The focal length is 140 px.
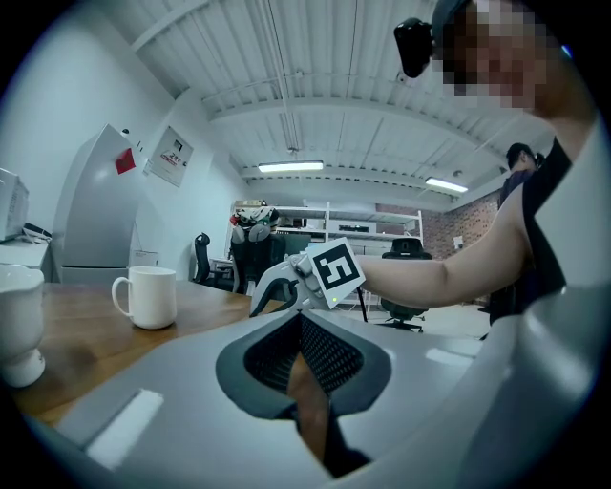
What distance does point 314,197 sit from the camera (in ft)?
11.09

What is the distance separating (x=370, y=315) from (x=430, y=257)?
1.44m

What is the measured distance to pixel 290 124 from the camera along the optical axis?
188.1 centimetres

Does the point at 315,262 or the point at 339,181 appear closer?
the point at 315,262

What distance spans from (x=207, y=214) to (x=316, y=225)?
2202 millimetres

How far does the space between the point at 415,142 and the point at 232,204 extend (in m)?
3.68

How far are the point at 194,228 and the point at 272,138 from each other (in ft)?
6.46

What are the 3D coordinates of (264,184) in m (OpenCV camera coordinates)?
(-1.001, -1.484, 3.450)

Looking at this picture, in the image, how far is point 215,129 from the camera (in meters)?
1.68

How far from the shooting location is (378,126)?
172.0cm

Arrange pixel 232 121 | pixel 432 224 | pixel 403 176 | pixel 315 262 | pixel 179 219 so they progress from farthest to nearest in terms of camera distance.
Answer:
pixel 432 224, pixel 403 176, pixel 232 121, pixel 179 219, pixel 315 262

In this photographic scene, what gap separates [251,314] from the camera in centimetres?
22.1

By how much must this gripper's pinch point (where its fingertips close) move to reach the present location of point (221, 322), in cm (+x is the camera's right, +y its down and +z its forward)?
(-16.4, 9.7, 12.2)

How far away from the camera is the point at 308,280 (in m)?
0.23

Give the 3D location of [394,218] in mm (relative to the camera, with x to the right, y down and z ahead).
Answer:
(1902, -526, 2729)

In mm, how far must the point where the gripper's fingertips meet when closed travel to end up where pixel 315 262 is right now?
102

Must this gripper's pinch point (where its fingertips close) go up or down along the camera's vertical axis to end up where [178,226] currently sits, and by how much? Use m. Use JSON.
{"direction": "up", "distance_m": 0.247}

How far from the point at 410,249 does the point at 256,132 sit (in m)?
2.80

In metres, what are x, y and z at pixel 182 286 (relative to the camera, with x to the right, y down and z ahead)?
(-0.429, 0.152, 0.411)

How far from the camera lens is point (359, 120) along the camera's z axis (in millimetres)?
1692

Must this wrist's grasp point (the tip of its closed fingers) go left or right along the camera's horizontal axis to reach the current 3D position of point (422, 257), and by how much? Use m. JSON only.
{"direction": "right", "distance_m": 1.127}

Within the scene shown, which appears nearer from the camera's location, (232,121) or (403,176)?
(232,121)

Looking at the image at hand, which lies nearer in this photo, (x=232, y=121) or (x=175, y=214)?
(x=175, y=214)

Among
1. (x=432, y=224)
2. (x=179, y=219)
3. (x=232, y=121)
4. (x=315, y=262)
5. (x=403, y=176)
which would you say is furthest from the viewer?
(x=432, y=224)

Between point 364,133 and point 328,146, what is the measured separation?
0.68 metres

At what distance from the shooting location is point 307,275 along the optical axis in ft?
0.73

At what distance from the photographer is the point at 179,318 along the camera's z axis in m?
0.20
